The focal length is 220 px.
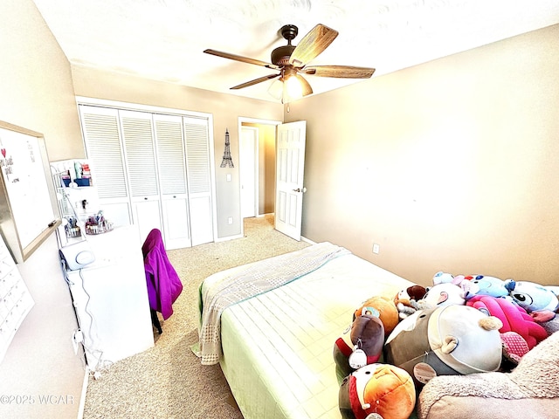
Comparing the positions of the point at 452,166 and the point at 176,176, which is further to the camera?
the point at 176,176

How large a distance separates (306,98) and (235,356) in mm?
3486

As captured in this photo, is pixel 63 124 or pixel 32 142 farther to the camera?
pixel 63 124

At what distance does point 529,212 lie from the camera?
1.67 meters

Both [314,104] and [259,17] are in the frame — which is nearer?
[259,17]

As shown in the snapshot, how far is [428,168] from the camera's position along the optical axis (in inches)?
85.8

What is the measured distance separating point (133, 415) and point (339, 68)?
2628 mm

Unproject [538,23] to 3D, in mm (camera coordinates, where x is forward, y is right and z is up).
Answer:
(1479, 1767, 1273)

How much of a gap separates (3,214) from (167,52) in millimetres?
2035

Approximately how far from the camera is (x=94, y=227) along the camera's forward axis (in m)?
1.59

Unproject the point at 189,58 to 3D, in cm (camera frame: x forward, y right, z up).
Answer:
(217, -91, 151)

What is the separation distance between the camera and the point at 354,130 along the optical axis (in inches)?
111

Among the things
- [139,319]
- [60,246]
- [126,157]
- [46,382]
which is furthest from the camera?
[126,157]

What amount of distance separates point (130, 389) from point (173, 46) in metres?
2.66

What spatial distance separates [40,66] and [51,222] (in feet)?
3.45

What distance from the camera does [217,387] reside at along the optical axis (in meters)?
1.39

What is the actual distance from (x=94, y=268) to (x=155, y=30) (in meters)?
1.81

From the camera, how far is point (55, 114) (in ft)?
5.24

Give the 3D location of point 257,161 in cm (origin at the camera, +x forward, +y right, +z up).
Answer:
(484, -50, 106)

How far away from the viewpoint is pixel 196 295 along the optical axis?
2.31 metres

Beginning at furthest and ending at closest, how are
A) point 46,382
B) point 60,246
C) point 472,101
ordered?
point 472,101, point 60,246, point 46,382

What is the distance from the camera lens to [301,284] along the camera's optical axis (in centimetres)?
157

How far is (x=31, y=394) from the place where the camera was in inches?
30.9
